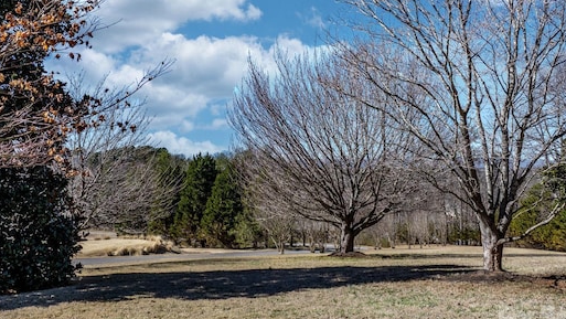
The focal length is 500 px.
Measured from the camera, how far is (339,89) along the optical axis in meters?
9.69

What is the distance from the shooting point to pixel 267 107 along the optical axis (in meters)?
16.7

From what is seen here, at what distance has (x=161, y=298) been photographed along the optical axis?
784cm

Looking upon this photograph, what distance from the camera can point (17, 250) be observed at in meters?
8.77

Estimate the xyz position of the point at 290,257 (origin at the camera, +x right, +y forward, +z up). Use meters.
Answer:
(0.29, 19.12, -3.79)

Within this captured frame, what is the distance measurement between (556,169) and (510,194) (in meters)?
2.26

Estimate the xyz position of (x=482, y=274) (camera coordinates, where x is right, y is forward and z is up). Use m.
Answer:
(3.76, 9.53, -2.17)

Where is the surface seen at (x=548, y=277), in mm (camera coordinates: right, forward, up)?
(5033, 9636, -2243)

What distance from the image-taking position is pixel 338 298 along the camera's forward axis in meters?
7.60

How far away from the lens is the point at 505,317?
6101 mm

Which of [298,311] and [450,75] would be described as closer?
[298,311]

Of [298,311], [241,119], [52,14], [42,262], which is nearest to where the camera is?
[52,14]

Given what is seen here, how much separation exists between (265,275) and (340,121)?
6.80 metres

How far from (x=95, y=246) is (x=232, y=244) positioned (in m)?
11.1

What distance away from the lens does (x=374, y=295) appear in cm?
794

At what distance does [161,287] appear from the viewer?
9186 millimetres

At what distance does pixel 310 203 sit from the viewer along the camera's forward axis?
17.7 metres

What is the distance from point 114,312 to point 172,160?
26.9m

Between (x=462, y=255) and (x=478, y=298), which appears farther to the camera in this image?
(x=462, y=255)

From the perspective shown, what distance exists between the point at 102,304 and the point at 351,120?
35.7ft

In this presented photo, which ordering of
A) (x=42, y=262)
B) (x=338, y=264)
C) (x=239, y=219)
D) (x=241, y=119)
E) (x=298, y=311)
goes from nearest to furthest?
1. (x=298, y=311)
2. (x=42, y=262)
3. (x=338, y=264)
4. (x=241, y=119)
5. (x=239, y=219)

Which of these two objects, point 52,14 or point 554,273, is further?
point 554,273

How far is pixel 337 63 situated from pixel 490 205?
563cm
